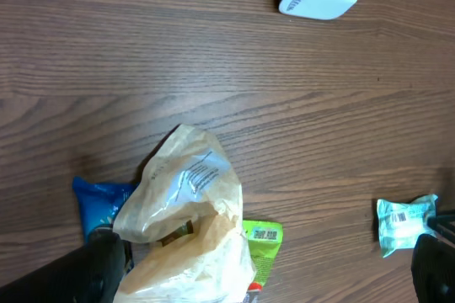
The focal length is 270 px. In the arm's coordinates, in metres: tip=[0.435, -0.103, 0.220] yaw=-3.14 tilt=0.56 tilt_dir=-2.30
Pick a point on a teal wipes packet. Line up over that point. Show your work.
Teal wipes packet: at (402, 217)
Where the gripper would land: (193, 181)
Gap right in the picture ~ 0.316 m
Gap up in the picture ~ -0.078 m
Picture right, in the arm's axes = (cos(yaw), sin(yaw)) = (cos(-3.14), sin(-3.14)) = (-1.000, -0.002)
Picture up, in the arm's axes = (-sin(yaw), cos(yaw)) = (0.002, -1.000)
Move = gap right * picture right + gap up * picture up = 0.316 * (-1.000, -0.002) + (-0.078) * (0.002, -1.000) = (-0.316, 0.077) m
New position = tip + move = (0.435, -0.103) + (-0.316, 0.077) = (0.119, -0.026) m
Distance to move = sqrt((-0.316)**2 + 0.077**2) = 0.325 m
Lined up before moving (within 0.02 m)? 0.325 >= 0.02, so no
